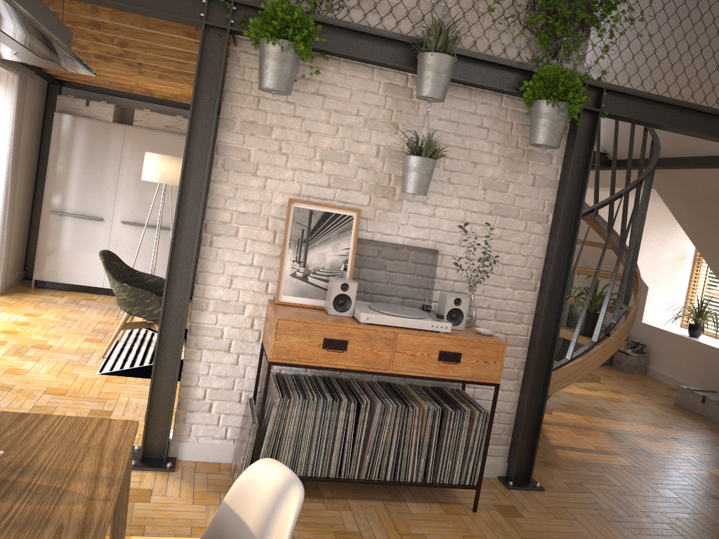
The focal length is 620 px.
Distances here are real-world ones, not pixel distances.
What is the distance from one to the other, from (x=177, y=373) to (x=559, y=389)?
244 cm

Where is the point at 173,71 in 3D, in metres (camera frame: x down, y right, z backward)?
(-1.46, -1.58, -5.30)

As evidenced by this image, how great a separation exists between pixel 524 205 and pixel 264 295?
1.65 metres

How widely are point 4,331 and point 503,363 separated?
4.25 metres

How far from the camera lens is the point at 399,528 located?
10.2ft

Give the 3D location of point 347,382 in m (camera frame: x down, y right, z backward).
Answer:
(0.80, -0.07, -3.56)

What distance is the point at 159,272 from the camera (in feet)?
24.1

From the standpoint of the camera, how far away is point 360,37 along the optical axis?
11.2 feet

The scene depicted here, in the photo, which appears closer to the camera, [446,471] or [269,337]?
[269,337]

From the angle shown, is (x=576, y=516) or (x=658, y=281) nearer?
(x=576, y=516)

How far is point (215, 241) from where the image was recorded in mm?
3400

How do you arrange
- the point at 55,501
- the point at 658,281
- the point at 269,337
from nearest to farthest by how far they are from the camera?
the point at 55,501 < the point at 269,337 < the point at 658,281

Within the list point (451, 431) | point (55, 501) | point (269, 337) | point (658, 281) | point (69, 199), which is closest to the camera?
point (55, 501)

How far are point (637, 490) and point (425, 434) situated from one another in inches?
70.0

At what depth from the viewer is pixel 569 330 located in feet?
15.2

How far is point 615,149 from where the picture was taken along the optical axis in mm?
5456

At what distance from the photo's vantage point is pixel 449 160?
366cm

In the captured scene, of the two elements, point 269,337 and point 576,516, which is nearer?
point 269,337

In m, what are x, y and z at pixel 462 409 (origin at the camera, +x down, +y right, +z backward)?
(0.90, 0.56, -3.36)

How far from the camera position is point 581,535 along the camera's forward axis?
3363 millimetres

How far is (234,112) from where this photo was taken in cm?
335

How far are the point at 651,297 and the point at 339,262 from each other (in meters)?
6.14

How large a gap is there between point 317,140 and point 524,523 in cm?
239
